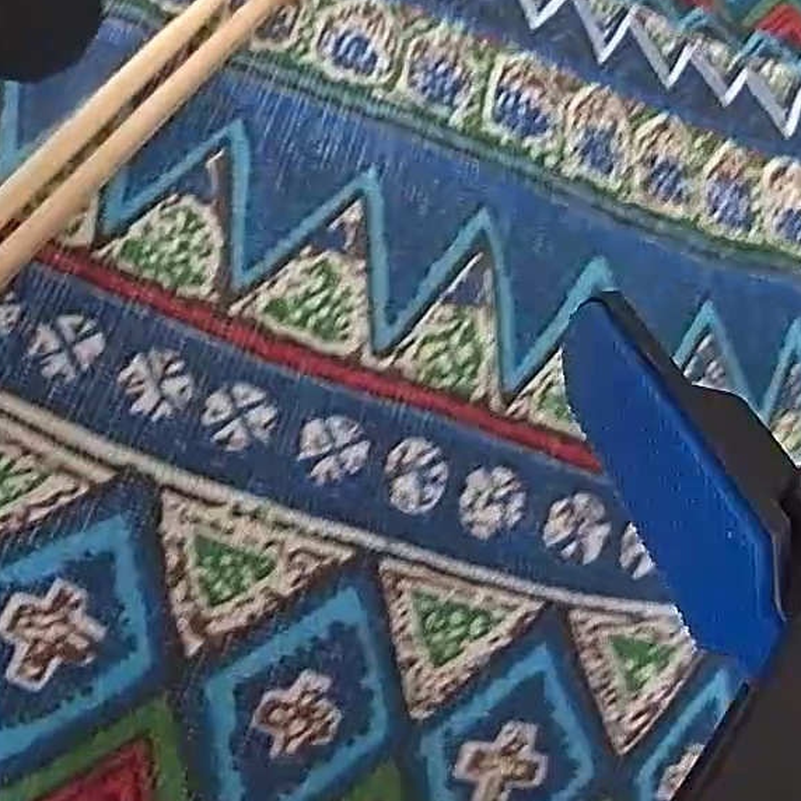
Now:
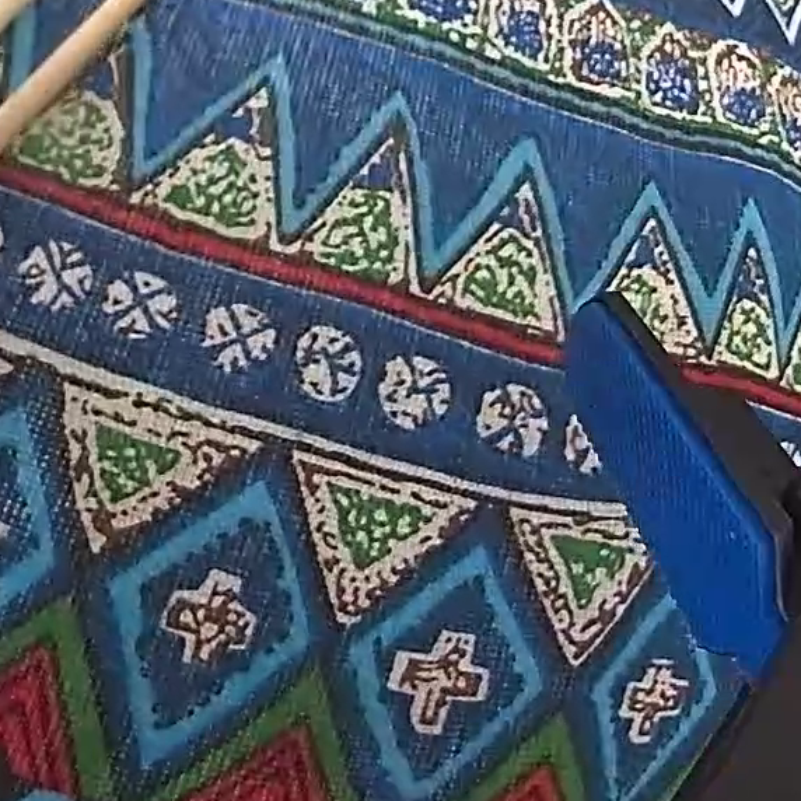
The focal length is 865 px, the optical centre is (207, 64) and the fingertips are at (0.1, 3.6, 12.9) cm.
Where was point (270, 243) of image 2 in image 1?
[363, 358]
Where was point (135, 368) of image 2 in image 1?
[233, 479]
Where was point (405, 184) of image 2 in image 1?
[490, 300]
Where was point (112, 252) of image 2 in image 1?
[212, 363]
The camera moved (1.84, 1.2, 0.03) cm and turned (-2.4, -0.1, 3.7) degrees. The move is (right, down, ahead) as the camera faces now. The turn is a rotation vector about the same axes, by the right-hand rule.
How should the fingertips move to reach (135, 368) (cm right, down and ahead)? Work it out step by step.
Match in image 1: (233, 479)
Lens distortion: significant, but it mostly cancels in the depth
With the camera's turn undone = (233, 479) rotated by (2.4, 0.1, -3.7) degrees = (259, 433)
Disparity in x = 259 - 135 = 124 px
Pixels from centre = 259 - 207 = 52 px
Depth = (focal length * move right - pixels from centre * move ahead) / disparity = (865 * 1.84 - 52 * 0.03) / 124 = (1591.6 - 1.56) / 124 = 1590.04 / 124 = 12.8 cm
Right of the camera: about -1.1 cm
Down from the camera: about 4.7 cm
Offset = (right, down, depth) - fingertips = (-1.1, 4.7, 12.8) - (0.1, 3.6, 12.9) = (-1.2, 1.1, -0.1) cm
If I closed now, would that point be between the fingertips? maybe
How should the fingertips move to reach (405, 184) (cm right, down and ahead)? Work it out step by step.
Match in image 1: (490, 300)
Lens distortion: too large to triangulate
Depth: about 14.1 cm
Right of the camera = (x - centre x) * depth / focal length = (405 - 207) * 14.1 / 865 = 3.2 cm
Down from the camera = (y - centre y) * depth / focal length = (184 - 64) * 14.1 / 865 = 2.0 cm
Offset = (right, down, depth) - fingertips = (3.2, 2.0, 14.1) - (0.1, 3.6, 12.9) = (3.1, -1.6, 1.2) cm
If I closed now, would that point be between the fingertips? no
